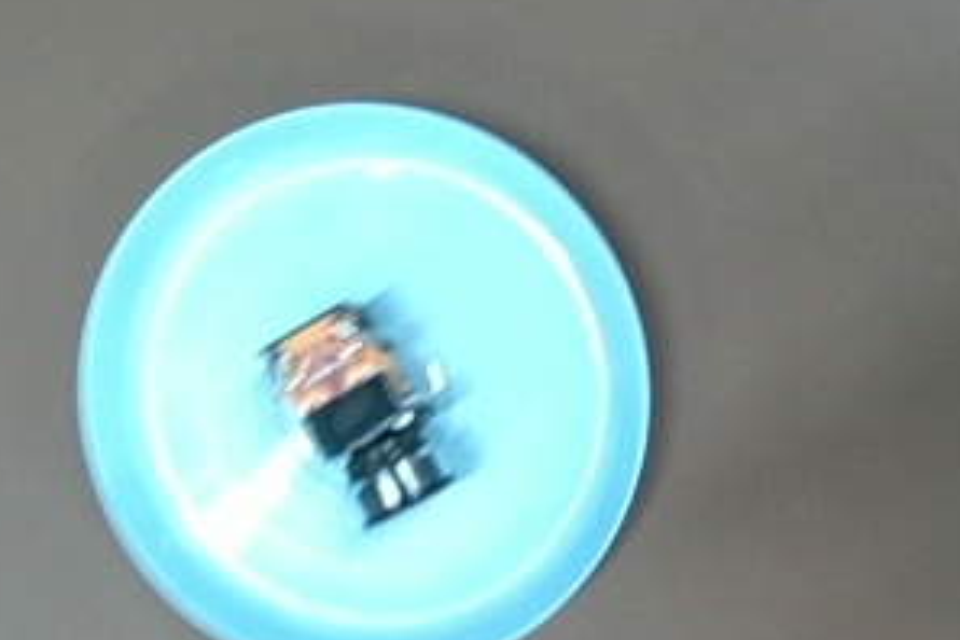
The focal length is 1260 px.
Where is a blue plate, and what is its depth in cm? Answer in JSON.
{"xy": [399, 211], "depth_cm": 40.6}
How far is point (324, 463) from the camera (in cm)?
42.0
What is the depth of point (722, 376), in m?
0.42
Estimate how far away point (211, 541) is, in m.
0.42
